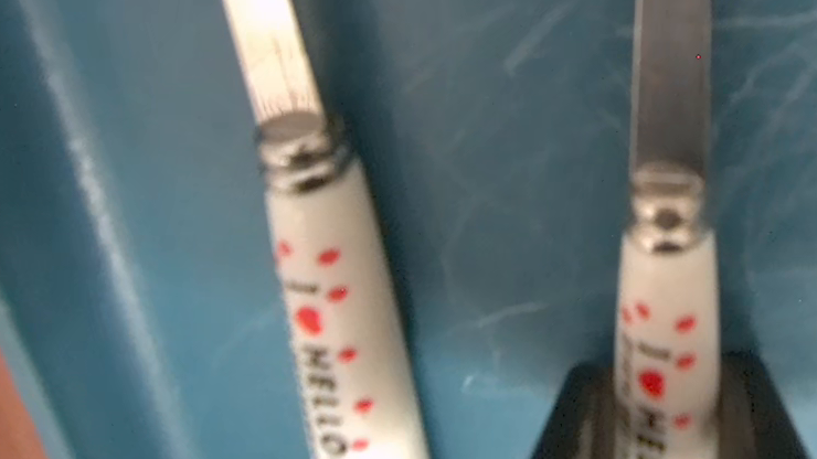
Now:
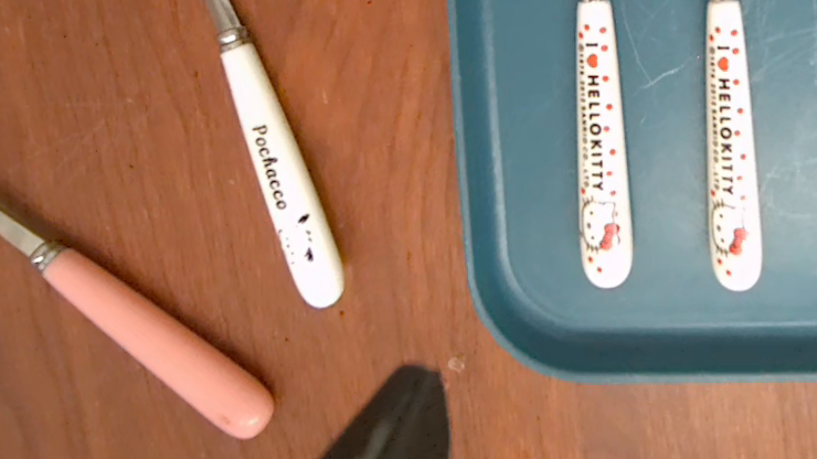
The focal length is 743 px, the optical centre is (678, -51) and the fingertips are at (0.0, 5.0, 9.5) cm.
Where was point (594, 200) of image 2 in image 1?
out of view
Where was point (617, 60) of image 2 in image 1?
[390, 286]
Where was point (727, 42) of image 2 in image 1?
[664, 340]
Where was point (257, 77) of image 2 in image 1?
out of view
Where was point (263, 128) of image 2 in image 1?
out of view
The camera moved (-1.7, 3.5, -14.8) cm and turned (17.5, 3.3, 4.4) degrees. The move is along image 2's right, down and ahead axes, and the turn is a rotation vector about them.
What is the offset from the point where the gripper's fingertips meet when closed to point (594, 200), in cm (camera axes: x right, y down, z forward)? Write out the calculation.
Match in image 1: out of view, so can't triangulate
Depth ≈ 21.6 cm
Right of the camera ≈ -2.4 cm
Down from the camera ≈ 6.8 cm
From the fingertips = (right, down, depth) − fingertips = (-2.4, 6.8, 21.6) − (0.0, 5.0, 9.5) = (-2.4, 1.8, 12.1) cm
Between the fingers? no
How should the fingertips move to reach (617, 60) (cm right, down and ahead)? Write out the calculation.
Match in image 1: (390, 286)
Lens distortion: small
Without the rotation = (390, 286) rotated by (-17.5, -3.3, -4.4) degrees = (309, 663)
Shift in y = 663 − 60 = 603 px
Pixels from centre = 663 − (-51) = 714 px
Depth = (focal length × move down − pixels from centre × move ahead) ÷ shift = (743 × 3.5 − 714 × (-14.8)) ÷ 603 = (2600.5 − (-10567.2)) ÷ 603 = 13167.7 ÷ 603 = 21.8 cm
Right of the camera ≈ -1.8 cm
Down from the camera ≈ 3.1 cm
From the fingertips = (right, down, depth) − fingertips = (-1.8, 3.1, 21.8) − (0.0, 5.0, 9.5) = (-1.8, -1.9, 12.3) cm
Between the fingers? no
